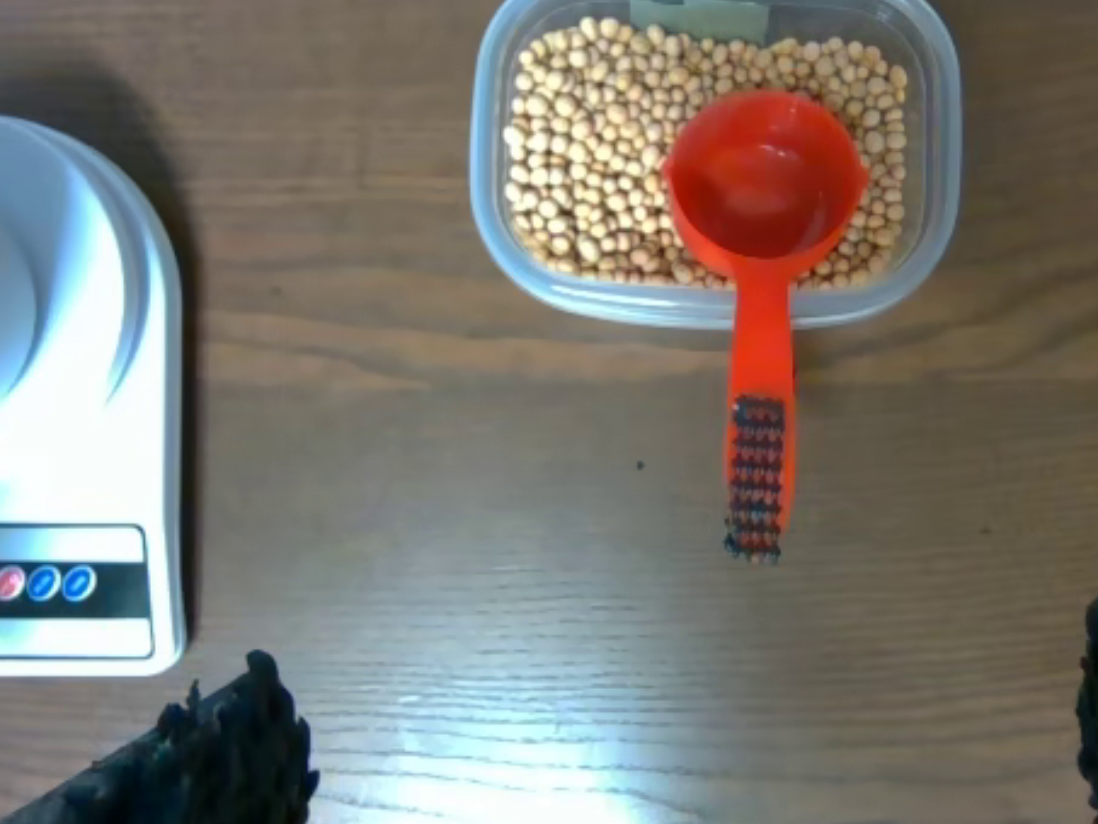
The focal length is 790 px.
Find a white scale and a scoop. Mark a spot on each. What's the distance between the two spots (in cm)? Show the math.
White scale: pixel (35, 495), depth ≈ 30.6 cm
Scoop: pixel (762, 168), depth ≈ 27.3 cm
Difference in the image plane ≈ 30.5 cm
Depth difference = 30.6 - 27.3 = 3.3 cm
Straight-line distance = √(difference in the image plane² + depth difference²) = √(30.5² + 3.3²) = 30.7 cm
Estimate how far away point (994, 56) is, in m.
0.328
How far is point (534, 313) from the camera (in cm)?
32.8
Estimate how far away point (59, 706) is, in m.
0.326
